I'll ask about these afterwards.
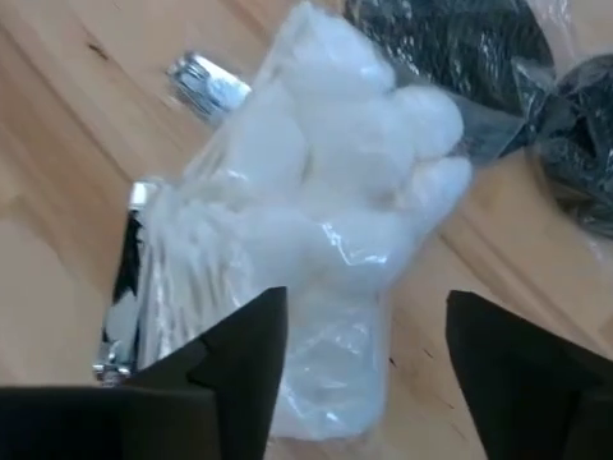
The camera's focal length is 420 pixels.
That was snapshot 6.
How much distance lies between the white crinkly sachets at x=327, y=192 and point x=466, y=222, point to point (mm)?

62

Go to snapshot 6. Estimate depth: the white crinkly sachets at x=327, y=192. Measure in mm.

131

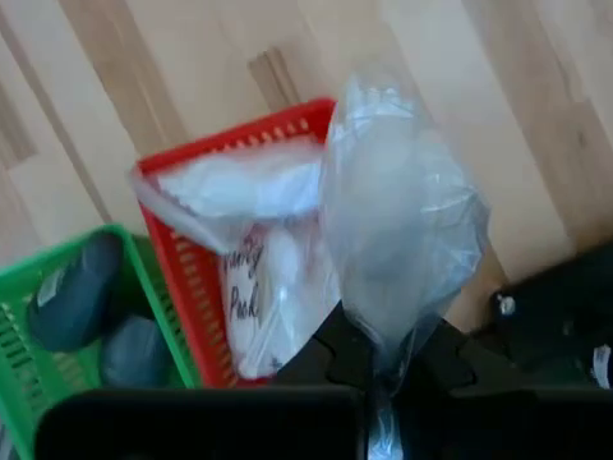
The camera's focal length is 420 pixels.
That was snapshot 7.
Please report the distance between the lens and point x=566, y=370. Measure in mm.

225

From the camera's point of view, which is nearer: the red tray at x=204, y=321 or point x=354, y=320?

point x=354, y=320

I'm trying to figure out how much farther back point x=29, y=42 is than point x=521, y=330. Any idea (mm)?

49

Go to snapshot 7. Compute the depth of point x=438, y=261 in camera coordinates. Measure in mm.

82

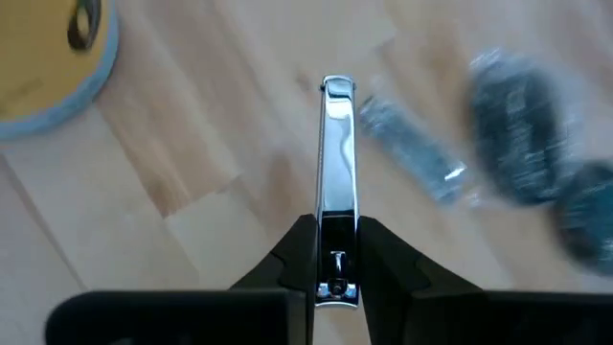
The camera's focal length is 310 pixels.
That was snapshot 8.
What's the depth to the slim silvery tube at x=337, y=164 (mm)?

103

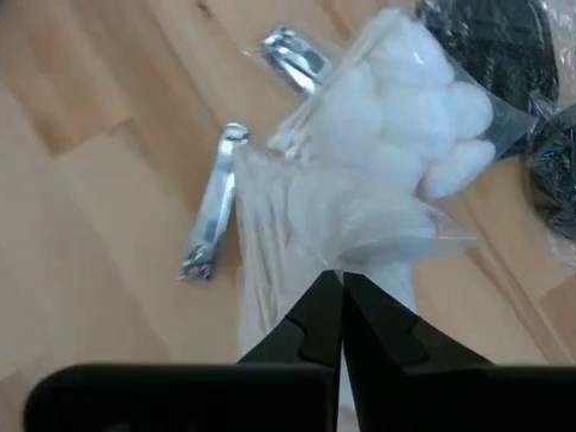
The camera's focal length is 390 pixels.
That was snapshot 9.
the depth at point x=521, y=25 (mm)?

192

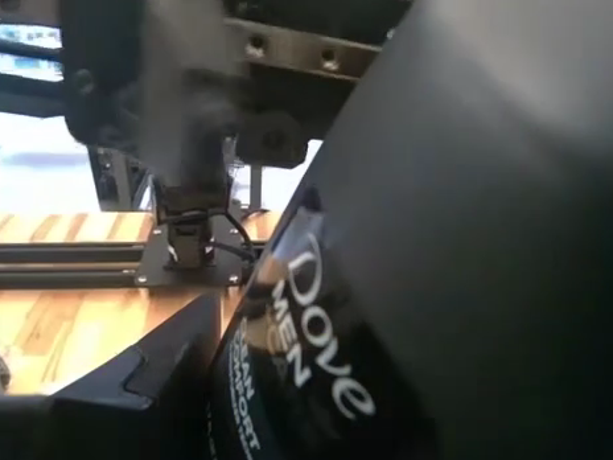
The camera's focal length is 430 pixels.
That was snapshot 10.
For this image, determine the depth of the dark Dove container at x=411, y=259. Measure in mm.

50

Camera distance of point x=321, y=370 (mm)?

57

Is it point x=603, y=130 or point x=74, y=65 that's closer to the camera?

point x=603, y=130

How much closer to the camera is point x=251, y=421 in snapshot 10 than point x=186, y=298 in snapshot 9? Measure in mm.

130

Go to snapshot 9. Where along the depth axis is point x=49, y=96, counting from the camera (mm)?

195

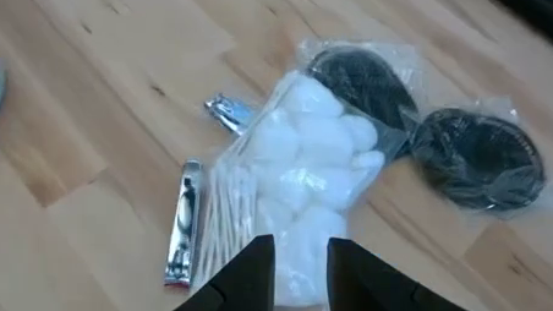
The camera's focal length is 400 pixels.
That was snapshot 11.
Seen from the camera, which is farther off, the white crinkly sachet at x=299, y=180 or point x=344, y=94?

point x=344, y=94

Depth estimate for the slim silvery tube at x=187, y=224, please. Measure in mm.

227

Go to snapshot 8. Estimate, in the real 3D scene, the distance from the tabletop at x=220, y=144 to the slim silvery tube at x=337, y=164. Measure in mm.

84

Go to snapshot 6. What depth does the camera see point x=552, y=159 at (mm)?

150

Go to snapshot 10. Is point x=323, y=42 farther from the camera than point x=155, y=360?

yes

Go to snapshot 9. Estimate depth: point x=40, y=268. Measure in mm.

193

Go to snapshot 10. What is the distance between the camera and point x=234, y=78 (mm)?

117

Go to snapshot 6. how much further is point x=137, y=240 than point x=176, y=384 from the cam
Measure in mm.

95

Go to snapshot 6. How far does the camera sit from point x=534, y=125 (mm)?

152

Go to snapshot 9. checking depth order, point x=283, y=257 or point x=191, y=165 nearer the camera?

point x=283, y=257

